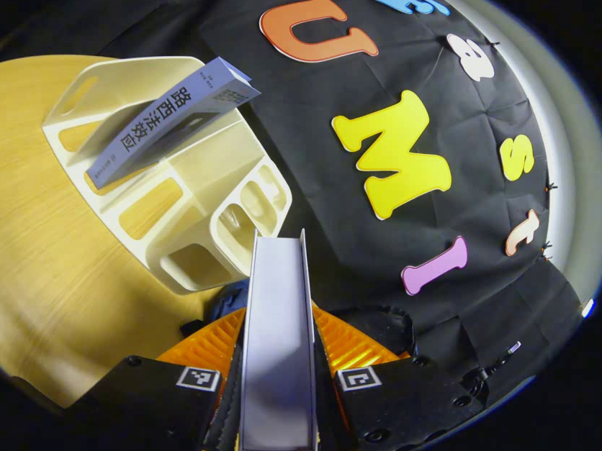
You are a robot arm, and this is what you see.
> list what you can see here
I can see a cream rack with a book in it, a wooden table, colorful letters on black fabric, and a gripper holding a pale, flat-faced object.
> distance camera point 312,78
About 47.6 cm
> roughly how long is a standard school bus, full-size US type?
about 11 to 14 meters
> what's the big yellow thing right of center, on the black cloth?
a letter M
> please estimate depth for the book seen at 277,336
About 10.3 cm
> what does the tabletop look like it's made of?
It looks like wood or a wood-grain surface.
